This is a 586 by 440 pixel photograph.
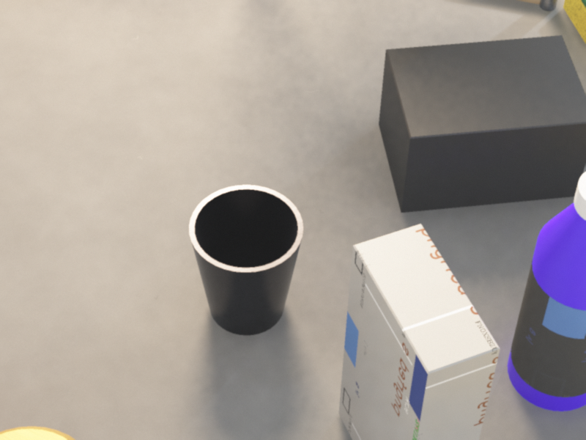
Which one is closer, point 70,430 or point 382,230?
point 70,430

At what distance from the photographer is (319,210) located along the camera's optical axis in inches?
35.99

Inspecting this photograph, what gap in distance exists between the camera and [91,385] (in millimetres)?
820

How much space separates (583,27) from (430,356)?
1.492 feet

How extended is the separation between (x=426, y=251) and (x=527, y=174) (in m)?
0.234

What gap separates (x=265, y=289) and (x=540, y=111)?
21.9cm

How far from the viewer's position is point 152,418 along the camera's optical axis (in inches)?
31.73

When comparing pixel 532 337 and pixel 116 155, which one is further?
pixel 116 155

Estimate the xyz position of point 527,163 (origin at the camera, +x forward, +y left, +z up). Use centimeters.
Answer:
(89.3, -15.3, 3.7)

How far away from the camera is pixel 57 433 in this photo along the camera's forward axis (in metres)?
0.671

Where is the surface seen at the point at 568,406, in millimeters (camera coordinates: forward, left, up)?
(812, -163, -110)

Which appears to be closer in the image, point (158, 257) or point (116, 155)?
point (158, 257)

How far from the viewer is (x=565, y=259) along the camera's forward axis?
2.385 feet

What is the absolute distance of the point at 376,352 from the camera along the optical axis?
70.7cm

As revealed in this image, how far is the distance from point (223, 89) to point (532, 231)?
24.6cm

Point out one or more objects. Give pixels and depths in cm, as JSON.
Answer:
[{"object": "box", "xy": [412, 345], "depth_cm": 65.2}]

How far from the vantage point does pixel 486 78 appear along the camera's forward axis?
89.5 centimetres

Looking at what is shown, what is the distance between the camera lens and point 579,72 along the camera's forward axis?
3.305 ft
